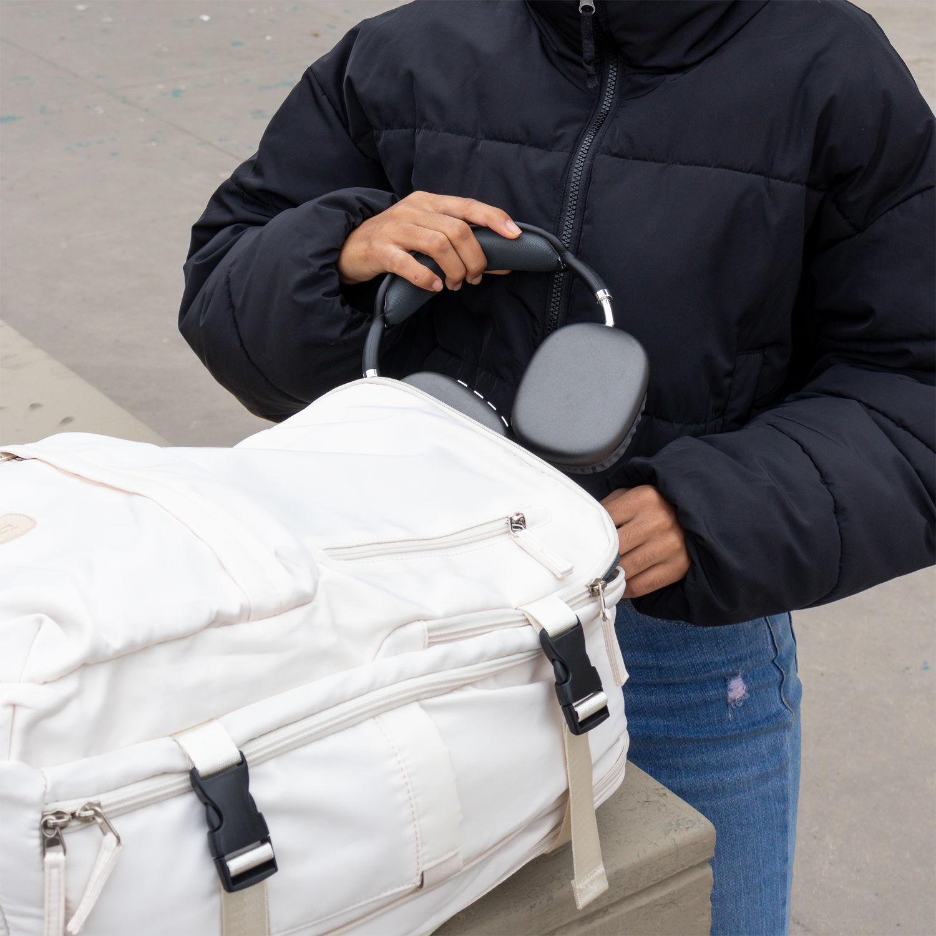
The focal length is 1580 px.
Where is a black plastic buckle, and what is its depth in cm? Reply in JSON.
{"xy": [233, 823], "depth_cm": 83.1}
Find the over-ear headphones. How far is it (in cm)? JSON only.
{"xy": [560, 370], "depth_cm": 110.4}
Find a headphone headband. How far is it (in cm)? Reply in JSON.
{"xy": [498, 258], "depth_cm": 117.1}
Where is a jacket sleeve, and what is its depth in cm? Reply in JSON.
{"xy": [286, 250], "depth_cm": 123.1}
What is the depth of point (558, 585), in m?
0.98
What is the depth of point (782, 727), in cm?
131.6
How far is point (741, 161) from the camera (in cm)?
117.8
